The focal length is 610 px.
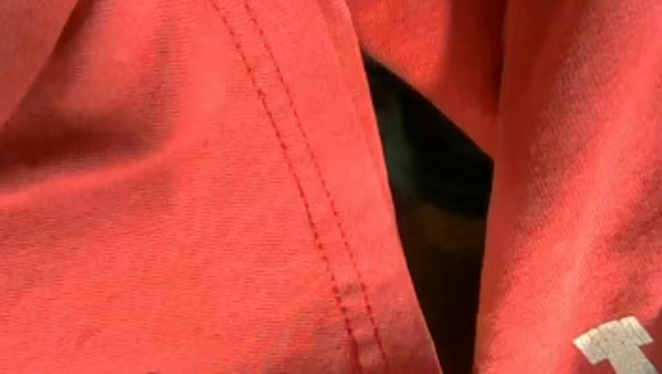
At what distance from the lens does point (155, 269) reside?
0.140m

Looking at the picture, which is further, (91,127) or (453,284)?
(453,284)

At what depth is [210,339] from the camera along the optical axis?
148mm

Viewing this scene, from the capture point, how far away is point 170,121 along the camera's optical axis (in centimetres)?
13.0

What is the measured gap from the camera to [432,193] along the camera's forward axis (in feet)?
0.490

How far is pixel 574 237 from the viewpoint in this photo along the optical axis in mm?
127

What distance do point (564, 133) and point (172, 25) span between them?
8.0 cm

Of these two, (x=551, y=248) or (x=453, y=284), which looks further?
(x=453, y=284)

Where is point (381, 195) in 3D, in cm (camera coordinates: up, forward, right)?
(-0.2, 13.9, 1.1)

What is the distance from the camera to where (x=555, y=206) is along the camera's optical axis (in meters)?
0.125

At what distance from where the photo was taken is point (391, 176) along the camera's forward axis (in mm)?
146

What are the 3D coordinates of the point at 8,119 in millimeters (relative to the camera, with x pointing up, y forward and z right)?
(15, 127, -70)

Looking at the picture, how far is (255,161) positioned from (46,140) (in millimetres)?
46

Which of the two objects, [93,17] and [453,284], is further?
[453,284]

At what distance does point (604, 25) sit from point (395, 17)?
0.128 feet

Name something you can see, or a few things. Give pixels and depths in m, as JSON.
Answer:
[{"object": "hem", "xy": [306, 204], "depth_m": 0.140}]

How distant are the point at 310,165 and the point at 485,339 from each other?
2.20 inches

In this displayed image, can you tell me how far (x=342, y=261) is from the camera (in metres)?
0.144
